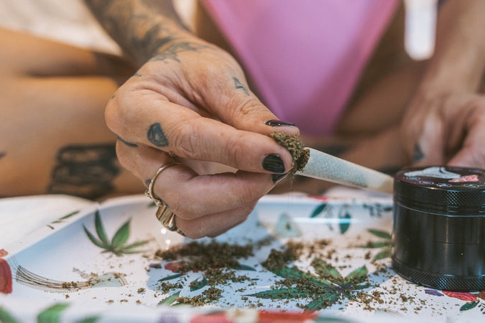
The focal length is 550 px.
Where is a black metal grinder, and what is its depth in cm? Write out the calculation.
Pixel: (452, 227)
Opposite edges: (429, 168), (477, 289)
Size in the image = √((477 - 429)² + (289 - 168)²) = 130 px
Actual size ≈ 6.4 cm
Depth = focal length × actual size / size in the image = 550 × 6.4 / 130 = 27.1 cm
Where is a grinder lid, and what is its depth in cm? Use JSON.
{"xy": [454, 188], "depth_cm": 26.4}
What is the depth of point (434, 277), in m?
0.27
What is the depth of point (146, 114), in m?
0.26
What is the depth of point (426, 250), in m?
0.27
